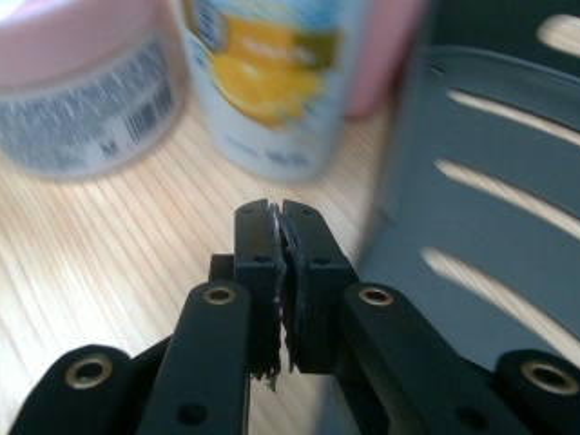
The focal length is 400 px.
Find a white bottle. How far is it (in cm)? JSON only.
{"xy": [270, 49], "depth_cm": 10.3}
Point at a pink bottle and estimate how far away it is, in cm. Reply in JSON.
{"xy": [397, 37], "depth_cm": 13.8}
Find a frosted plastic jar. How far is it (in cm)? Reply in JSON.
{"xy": [58, 69], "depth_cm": 11.9}
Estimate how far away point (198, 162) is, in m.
0.163
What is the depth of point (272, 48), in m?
0.103
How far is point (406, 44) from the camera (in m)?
0.146
